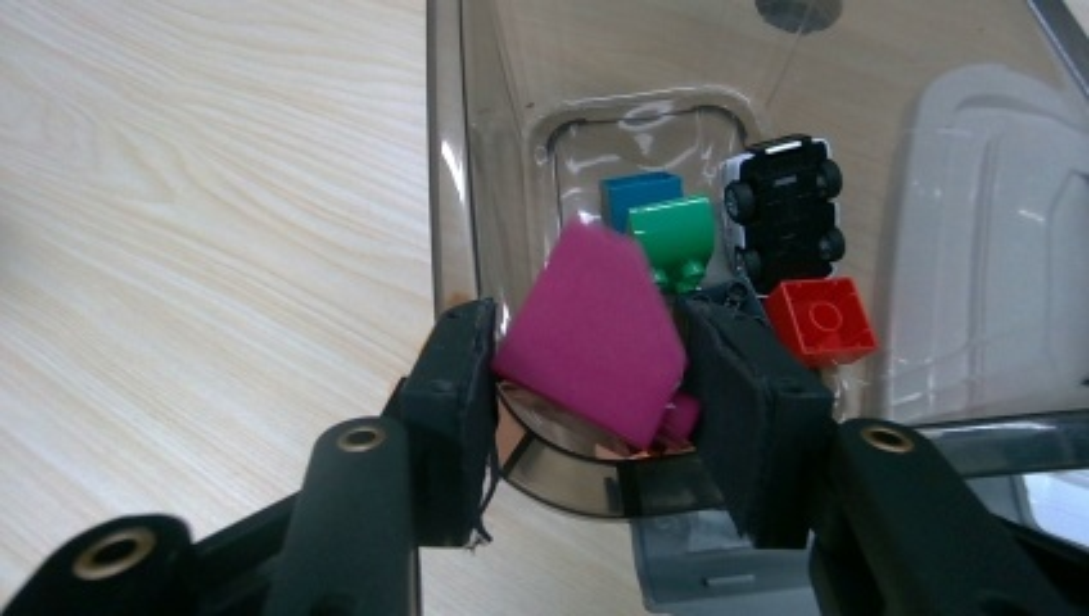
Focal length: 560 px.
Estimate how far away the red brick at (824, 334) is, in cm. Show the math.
Physical size: about 3.4 cm
Endpoints: (804, 281), (835, 363)
Apparent size = sqrt((835 - 804)^2 + (363 - 281)^2) = 88 px
Depth = focal length * physical size / apparent size = 560 * 3.4 / 88 = 21.6 cm
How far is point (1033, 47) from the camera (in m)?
0.298
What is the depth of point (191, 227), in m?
0.295
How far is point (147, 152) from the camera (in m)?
0.317
